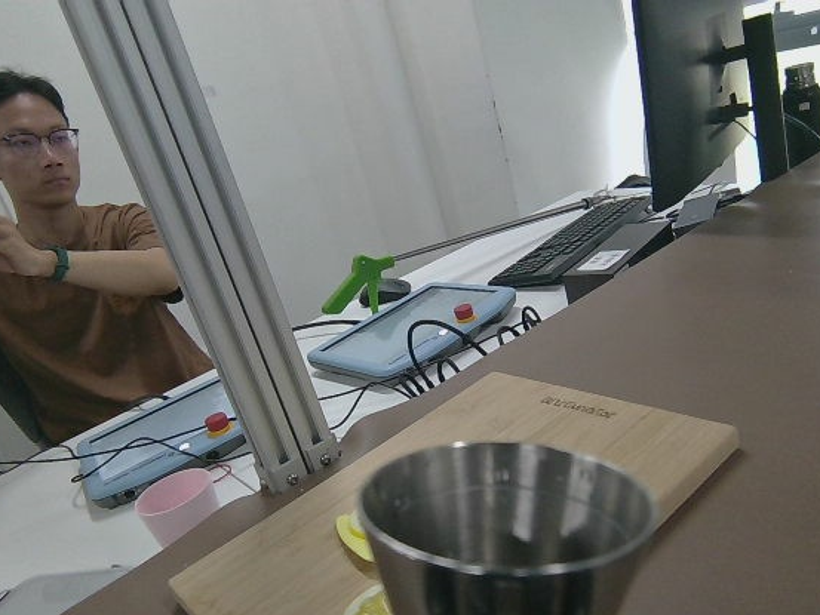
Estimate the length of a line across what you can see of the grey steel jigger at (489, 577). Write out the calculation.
Physical span ≈ 6.6 cm
Endpoints: (381, 577), (630, 577)
Span in the image = 630 - 381 = 249 px
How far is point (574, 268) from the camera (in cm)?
107.9
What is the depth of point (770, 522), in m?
0.402
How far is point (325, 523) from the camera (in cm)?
46.5
